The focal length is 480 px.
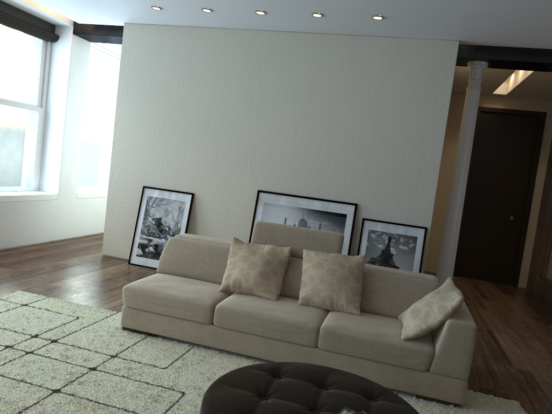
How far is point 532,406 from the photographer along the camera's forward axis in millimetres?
3334

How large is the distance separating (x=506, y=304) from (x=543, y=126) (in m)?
3.01

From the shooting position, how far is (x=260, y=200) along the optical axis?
5653 millimetres

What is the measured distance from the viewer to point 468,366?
3.09 meters

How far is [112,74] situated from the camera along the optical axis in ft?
26.8

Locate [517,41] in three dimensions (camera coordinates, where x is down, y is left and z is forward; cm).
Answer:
(-168, -245, 484)

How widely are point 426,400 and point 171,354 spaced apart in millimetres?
1775

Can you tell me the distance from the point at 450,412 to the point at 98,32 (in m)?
6.12

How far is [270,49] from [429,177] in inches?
91.6

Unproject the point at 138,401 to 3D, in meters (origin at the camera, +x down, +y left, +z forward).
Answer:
(1.10, 0.78, 2.71)

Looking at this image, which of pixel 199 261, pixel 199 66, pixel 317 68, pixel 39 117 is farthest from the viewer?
pixel 39 117

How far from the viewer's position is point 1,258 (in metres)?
5.50

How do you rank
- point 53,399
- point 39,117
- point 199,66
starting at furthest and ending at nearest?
point 39,117 → point 199,66 → point 53,399

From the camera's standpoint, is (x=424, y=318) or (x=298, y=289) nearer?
(x=424, y=318)

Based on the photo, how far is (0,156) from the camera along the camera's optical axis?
20.0ft

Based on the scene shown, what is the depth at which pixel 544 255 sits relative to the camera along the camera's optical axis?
23.3ft

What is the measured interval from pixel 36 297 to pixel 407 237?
3728 millimetres

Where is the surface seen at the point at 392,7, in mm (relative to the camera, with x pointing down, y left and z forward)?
(-1811, -1061, 4348)

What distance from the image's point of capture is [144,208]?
6019 millimetres

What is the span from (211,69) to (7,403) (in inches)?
168

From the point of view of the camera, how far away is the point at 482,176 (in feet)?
25.7

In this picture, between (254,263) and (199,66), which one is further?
(199,66)
